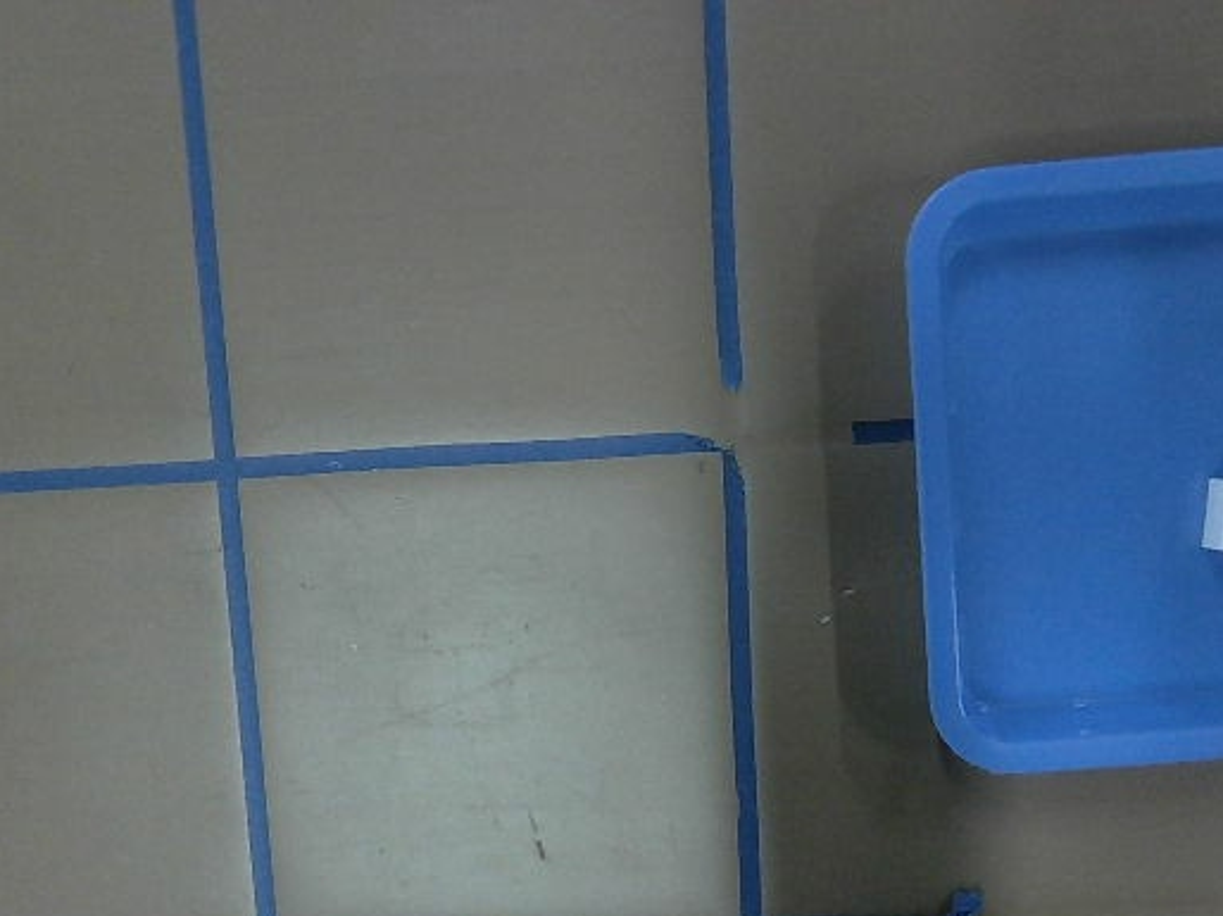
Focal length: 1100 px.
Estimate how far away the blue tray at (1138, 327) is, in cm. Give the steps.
True span ~ 26.6 cm
Opposite edges: (1143, 156), (1175, 759)
Span in pixels = sqrt((1175 - 1143)**2 + (759 - 156)**2) = 604 px
Distance = focal length * true span / span in pixels = 1100 * 26.6 / 604 = 48.4 cm
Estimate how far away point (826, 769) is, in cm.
53.3
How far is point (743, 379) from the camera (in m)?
0.51
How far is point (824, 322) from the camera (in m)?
0.51
